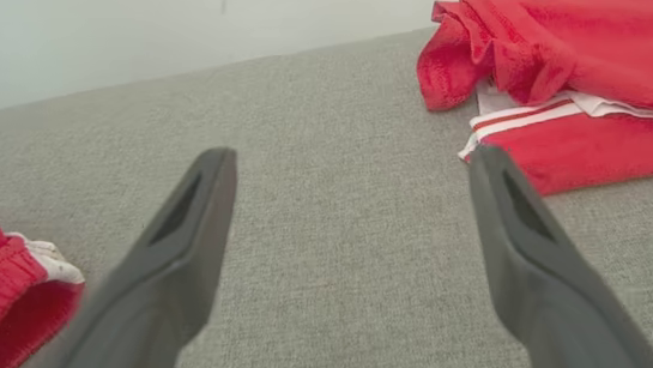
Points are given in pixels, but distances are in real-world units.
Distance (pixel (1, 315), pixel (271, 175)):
12.3 centimetres
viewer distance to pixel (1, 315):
21.1 centimetres
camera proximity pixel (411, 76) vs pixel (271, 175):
pixel (271, 175)
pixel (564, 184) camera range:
22.9 centimetres
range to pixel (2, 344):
22.6 centimetres
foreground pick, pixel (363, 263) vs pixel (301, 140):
pixel (363, 263)
